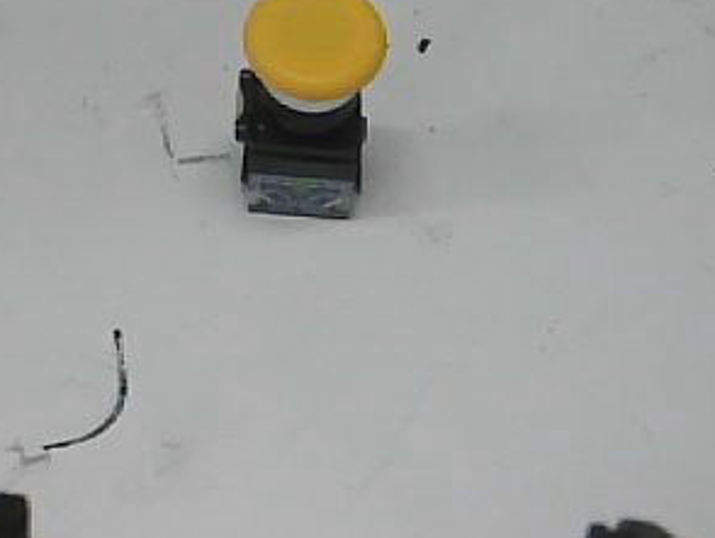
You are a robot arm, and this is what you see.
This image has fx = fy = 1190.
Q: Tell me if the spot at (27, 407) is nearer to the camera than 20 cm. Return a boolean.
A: False
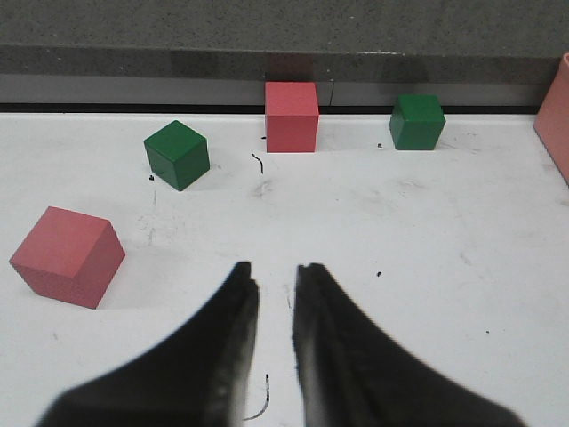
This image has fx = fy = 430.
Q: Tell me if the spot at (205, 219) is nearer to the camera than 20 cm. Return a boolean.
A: False
